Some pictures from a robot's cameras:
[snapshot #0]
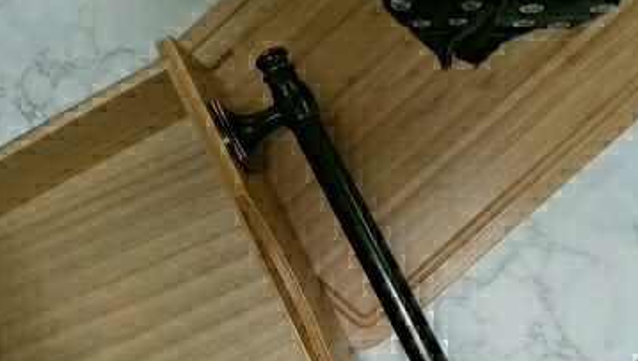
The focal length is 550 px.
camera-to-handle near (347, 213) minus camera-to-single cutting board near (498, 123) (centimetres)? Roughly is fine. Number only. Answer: -6
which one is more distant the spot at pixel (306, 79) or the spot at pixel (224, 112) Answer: spot at pixel (306, 79)
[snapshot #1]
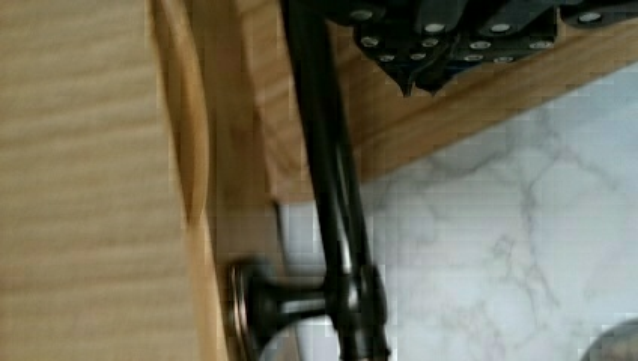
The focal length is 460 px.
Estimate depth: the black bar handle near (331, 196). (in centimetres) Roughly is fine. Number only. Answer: 21
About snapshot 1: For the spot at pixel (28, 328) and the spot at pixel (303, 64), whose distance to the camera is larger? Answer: spot at pixel (28, 328)
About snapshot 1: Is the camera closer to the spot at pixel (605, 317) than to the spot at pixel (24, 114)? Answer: Yes.
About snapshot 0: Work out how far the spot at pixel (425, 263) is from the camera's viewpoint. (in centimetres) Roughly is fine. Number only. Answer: 42
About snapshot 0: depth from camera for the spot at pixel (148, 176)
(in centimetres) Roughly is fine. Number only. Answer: 45
